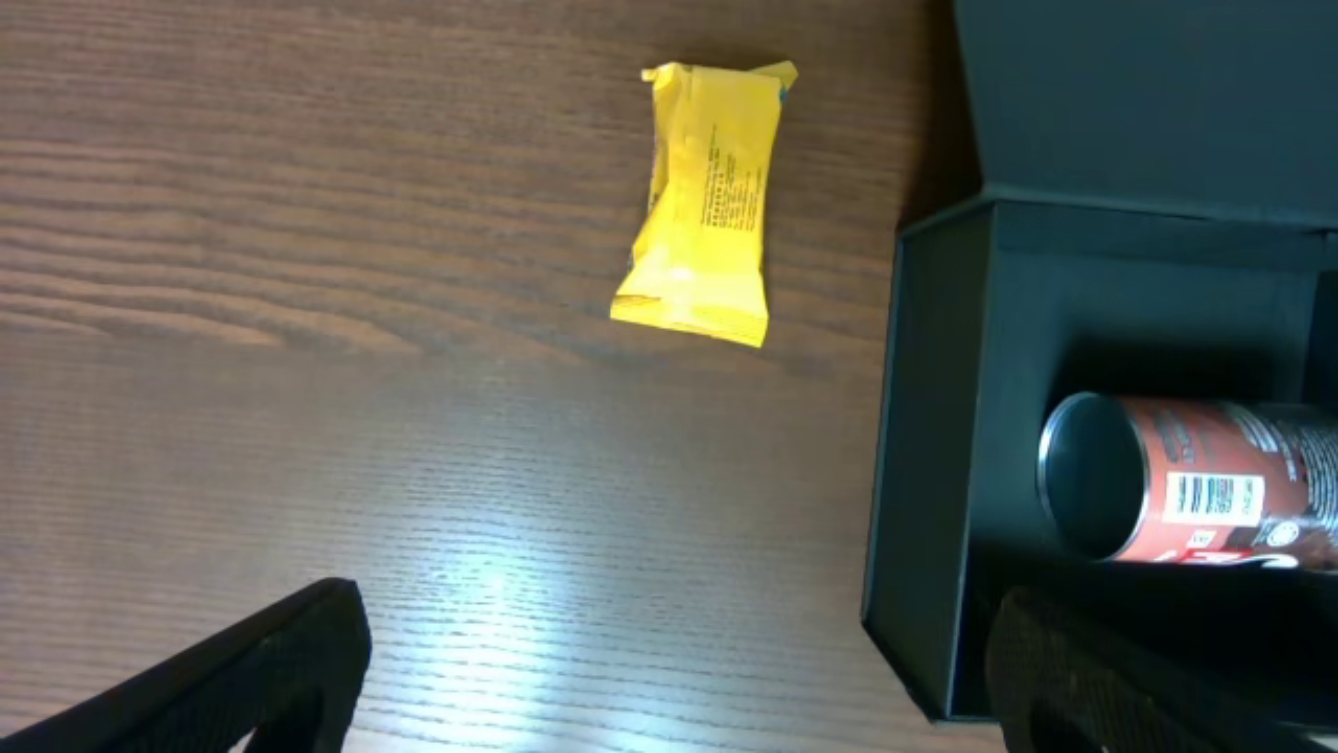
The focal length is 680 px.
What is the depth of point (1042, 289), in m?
0.304
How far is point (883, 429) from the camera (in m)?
0.301
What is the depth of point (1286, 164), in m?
0.233
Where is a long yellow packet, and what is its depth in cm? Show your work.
Pixel: (690, 291)
Edges: (687, 331), (722, 69)
Span in pixels = √((722 - 687)² + (331 - 69)²) = 264 px
Real span ≈ 10.5 cm
Distance = focal length · real span / span in pixels = 680 · 10.5 / 264 = 27.0 cm
